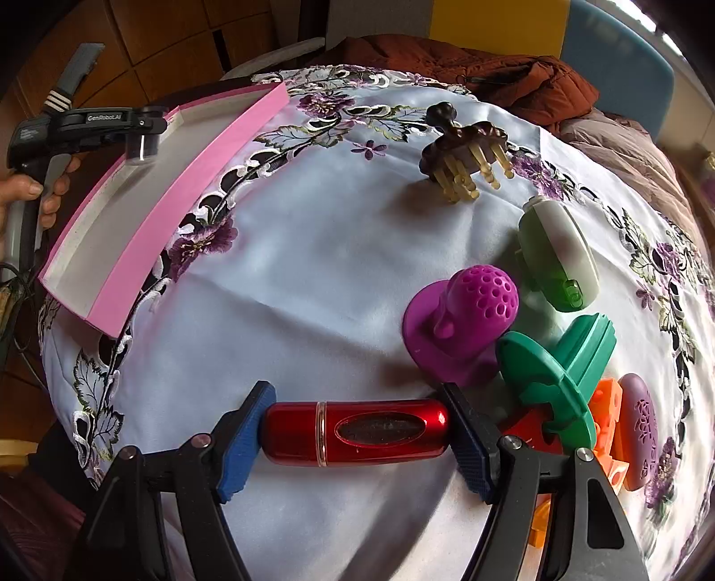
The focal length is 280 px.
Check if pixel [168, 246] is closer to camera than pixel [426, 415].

No.

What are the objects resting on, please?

They are resting on a table covered with a pale, shiny cloth that has a purple floral border.

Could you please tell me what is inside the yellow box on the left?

The box on the left is actually pink on the outside, not yellow, and it looks empty.

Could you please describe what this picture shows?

A gripper holds a shiny red cylindrical object above a table with a pink-sided box and various colourful items, while a hand at the left holds another black gripper device.

